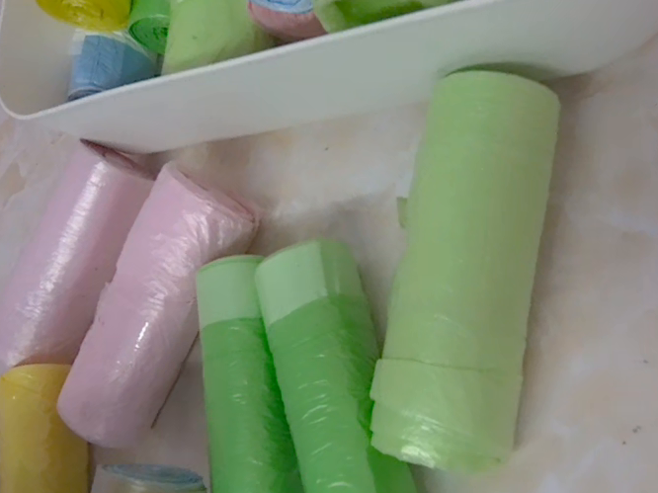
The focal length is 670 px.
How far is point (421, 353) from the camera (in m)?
0.23
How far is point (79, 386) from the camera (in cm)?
33.7
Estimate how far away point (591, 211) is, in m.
0.26
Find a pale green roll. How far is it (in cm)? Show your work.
Position in the image: (463, 270)
Opposite edges: (435, 468), (497, 72)
Size in the image = sqrt((497 - 435)^2 + (468 - 72)^2) = 401 px
Real size ≈ 13.3 cm
Depth = focal length * real size / size in the image = 670 * 13.3 / 401 = 22.2 cm
